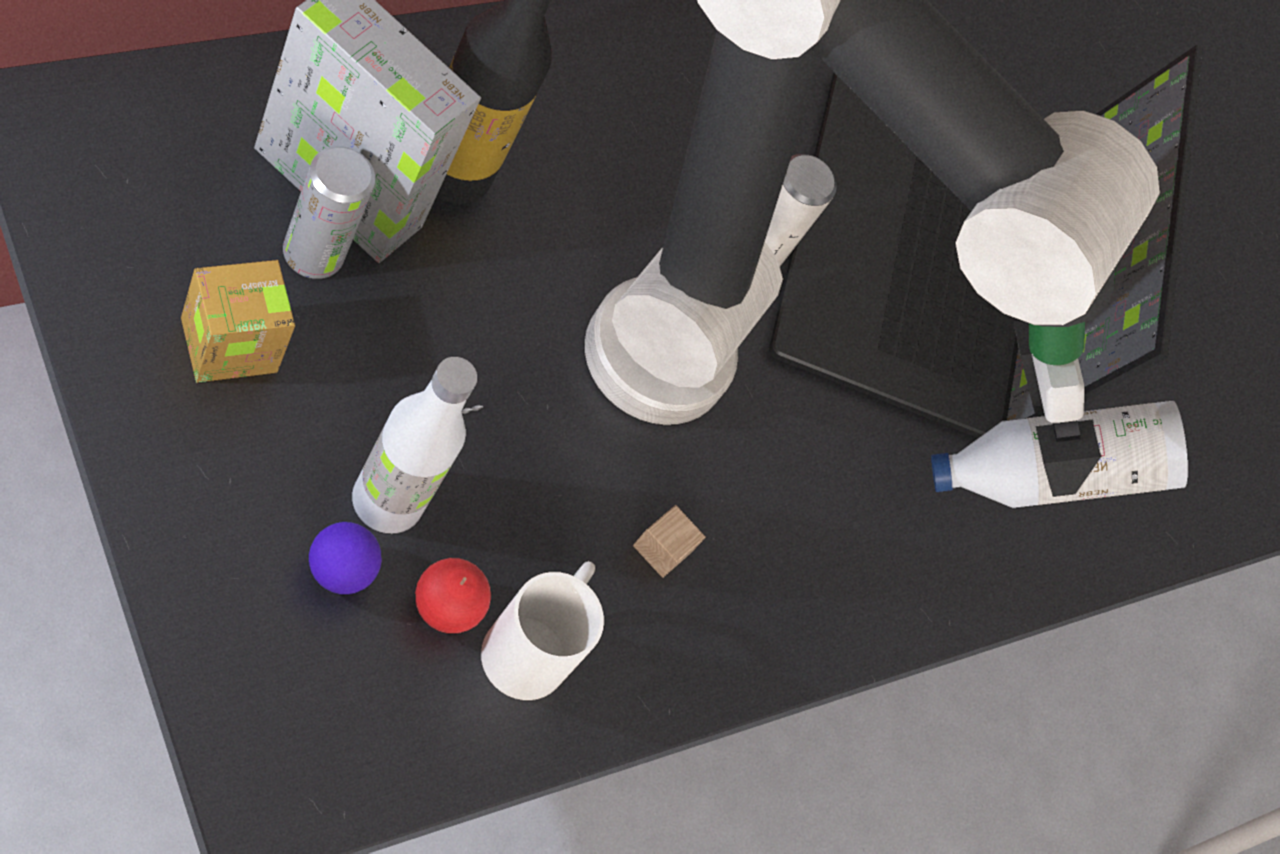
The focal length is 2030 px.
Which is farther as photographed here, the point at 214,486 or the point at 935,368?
the point at 935,368

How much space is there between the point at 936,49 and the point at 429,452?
18.94 inches

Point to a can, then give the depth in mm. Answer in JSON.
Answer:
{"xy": [328, 211], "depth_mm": 1640}

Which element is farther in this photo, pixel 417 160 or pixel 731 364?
pixel 731 364

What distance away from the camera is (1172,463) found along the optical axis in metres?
1.57

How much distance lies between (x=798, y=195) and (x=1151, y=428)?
1.264 ft

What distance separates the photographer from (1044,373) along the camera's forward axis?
4.925ft

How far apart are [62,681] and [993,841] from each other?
1119 millimetres

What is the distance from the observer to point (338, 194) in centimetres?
162.3

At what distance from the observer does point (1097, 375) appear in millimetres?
1787

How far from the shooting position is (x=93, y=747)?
2180 millimetres

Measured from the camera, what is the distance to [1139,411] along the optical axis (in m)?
1.59

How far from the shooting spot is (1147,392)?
198.5 cm

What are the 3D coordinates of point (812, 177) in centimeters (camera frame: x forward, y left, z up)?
(178.9, -15.2, 22.0)

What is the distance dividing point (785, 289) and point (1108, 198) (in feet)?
1.80

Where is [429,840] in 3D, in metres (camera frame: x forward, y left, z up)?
(2.256, 0.234, -0.459)

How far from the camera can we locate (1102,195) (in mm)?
1362
